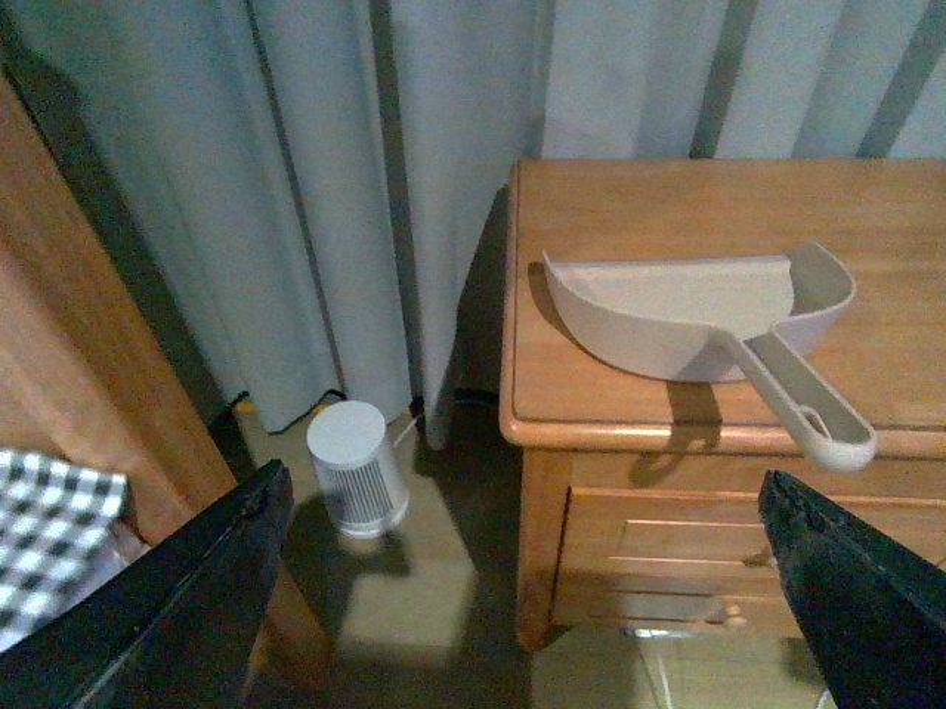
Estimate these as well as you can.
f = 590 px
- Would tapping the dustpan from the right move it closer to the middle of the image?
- yes
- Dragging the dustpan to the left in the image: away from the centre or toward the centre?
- toward the centre
